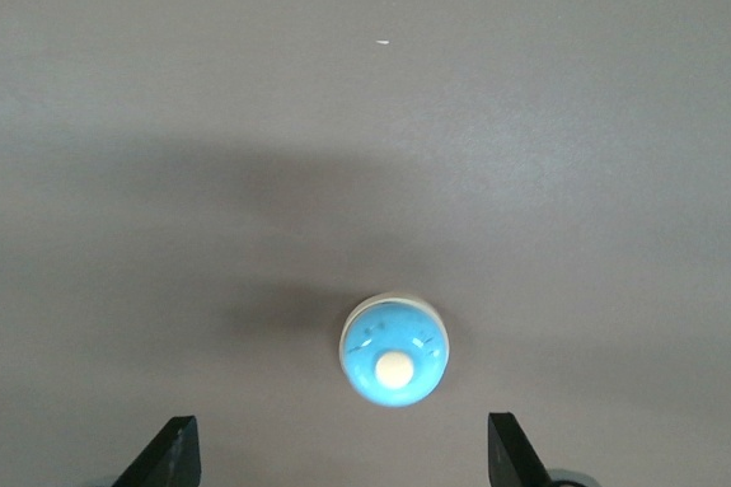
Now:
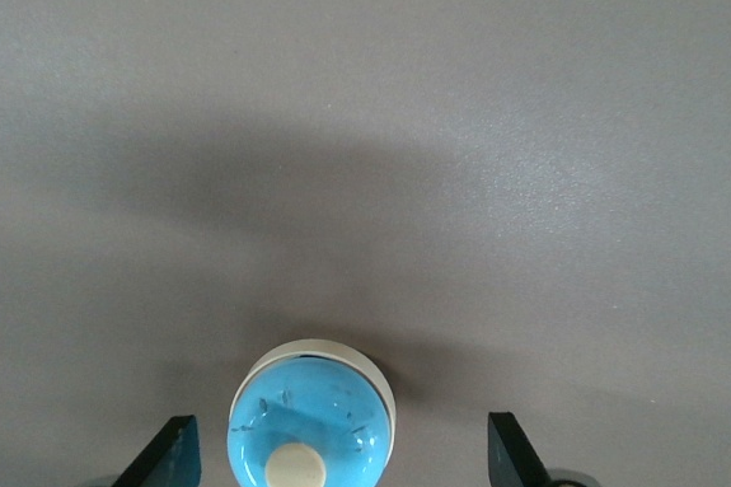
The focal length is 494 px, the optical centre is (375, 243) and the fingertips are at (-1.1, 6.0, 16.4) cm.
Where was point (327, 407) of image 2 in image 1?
[408, 328]
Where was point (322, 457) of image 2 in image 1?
[410, 356]
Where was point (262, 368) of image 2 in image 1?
[360, 312]
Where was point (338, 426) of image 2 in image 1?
[416, 339]
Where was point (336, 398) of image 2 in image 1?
[411, 323]
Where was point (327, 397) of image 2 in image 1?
[406, 323]
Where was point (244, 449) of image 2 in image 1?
[358, 360]
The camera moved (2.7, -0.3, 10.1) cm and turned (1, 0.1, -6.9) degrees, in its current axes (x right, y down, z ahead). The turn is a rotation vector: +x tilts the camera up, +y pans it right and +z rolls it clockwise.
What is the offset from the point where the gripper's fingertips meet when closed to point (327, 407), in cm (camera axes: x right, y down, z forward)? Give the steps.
Same point in image 1: (408, 328)
Lens distortion: small
Without the rotation = (408, 328) rotated by (-1, -0.1, 6.9) degrees = (396, 340)
Parallax in x = 396 - 327 = 69 px
Pixels from centre = 396 - 375 = 21 px
Depth = (focal length * move right - pixels from centre * move ahead) / parallax = (494 * 2.7 - 21 * 10.1) / 69 = (1333.8 - 212.1) / 69 = 1121.7 / 69 = 16.3 cm
Right of the camera = (x - centre x) * depth / focal length = (327 - 375) * 16.3 / 494 = -1.6 cm
Down from the camera = (y - centre y) * depth / focal length = (407 - 243) * 16.3 / 494 = 5.4 cm
Offset = (right, down, depth) - fingertips = (-1.6, 5.4, 16.3) - (-1.1, 6.0, 16.4) = (-0.5, -0.6, -0.1) cm
Between the fingers? yes
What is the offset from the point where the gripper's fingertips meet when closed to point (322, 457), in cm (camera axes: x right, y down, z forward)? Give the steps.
Same point in image 1: (410, 356)
Lens distortion: small
Without the rotation = (410, 356) rotated by (-1, -0.1, 6.9) degrees = (395, 368)
Parallax in y = 368 - 457 = -89 px
Pixels from centre = 368 - 243 = 125 px
Depth = (focal length * move down - pixels from centre * move ahead) / parallax = (494 * (-0.3) - 125 * 10.1) / (-89) = (-148.2 - 1262.5) / (-89) = -1410.7 / (-89) = 15.9 cm
Right of the camera = (x - centre x) * depth / focal length = (322 - 375) * 15.9 / 494 = -1.7 cm
Down from the camera = (y - centre y) * depth / focal length = (457 - 243) * 15.9 / 494 = 6.9 cm
Offset = (right, down, depth) - fingertips = (-1.7, 6.9, 15.9) - (-1.1, 6.0, 16.4) = (-0.6, 0.9, -0.5) cm
Between the fingers? yes
